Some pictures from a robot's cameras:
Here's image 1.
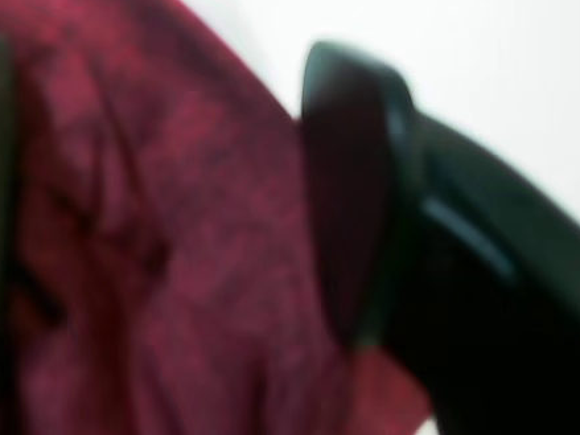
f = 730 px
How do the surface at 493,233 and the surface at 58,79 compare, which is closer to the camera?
Weighing the surface at 493,233 against the surface at 58,79 for camera distance, the nearer is the surface at 493,233.

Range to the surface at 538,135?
The distance from the camera to the surface at 538,135 is 5.8 inches.

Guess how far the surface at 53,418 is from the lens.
In this image, the depth of the surface at 53,418 is roughly 4.4 inches.

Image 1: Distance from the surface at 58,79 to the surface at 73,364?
The distance separating the surface at 73,364 and the surface at 58,79 is roughly 1.8 inches.

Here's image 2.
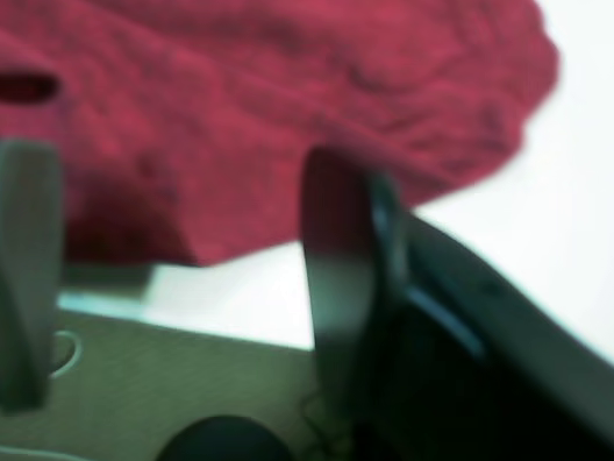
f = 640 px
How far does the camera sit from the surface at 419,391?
The surface at 419,391 sits 3.3 inches from the camera.

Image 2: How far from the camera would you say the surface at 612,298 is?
In camera coordinates, the surface at 612,298 has a depth of 7.6 inches.

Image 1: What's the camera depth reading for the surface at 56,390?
The camera sees the surface at 56,390 at a depth of 4.4 inches.

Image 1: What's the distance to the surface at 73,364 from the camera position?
Seen from the camera, the surface at 73,364 lies at a depth of 4.4 inches.

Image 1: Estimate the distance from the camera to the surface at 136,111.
The distance from the camera to the surface at 136,111 is 4.6 inches.

